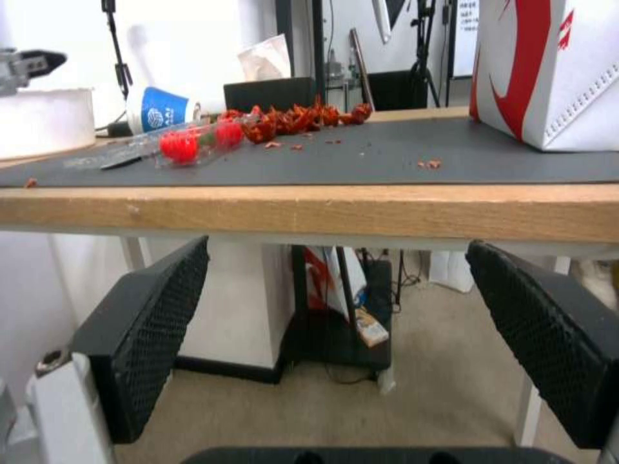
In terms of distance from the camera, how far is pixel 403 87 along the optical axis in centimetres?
254.0

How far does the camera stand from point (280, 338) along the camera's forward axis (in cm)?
123.7

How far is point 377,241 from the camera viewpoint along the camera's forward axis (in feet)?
0.769

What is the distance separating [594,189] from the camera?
0.656ft

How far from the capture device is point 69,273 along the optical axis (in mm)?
1317

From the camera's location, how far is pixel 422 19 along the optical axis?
1.702m

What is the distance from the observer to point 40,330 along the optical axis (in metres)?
1.234

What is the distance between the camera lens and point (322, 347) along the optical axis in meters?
1.214

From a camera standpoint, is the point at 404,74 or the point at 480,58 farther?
the point at 404,74

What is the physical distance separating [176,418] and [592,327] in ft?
4.171

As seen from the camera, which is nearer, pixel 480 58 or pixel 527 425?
pixel 480 58

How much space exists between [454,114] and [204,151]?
501 mm

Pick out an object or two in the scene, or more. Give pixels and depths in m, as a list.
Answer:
- bag (554, 71): 0.266 m

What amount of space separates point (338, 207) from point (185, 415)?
1.128 meters

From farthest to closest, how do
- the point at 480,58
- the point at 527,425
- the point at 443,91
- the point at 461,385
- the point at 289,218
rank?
the point at 443,91, the point at 461,385, the point at 527,425, the point at 480,58, the point at 289,218

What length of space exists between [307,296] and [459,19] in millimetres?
1888

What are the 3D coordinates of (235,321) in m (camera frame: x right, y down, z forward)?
(-0.273, 0.256, 1.181)

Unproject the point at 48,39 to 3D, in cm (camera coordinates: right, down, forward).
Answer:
(-85.6, -47.7, 103.8)
